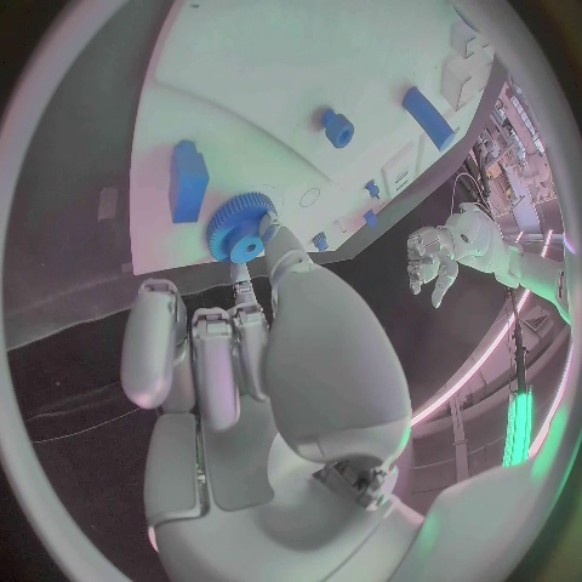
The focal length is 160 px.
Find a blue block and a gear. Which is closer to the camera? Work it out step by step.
Blue block: at (188, 181), depth: about 5.0 cm
Gear: at (239, 232), depth: about 11.2 cm
Compare the depths: 5.0 < 11.2
Closer: blue block
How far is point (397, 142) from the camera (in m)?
0.125
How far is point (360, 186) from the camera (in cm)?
17.7
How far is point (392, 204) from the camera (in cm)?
31.4
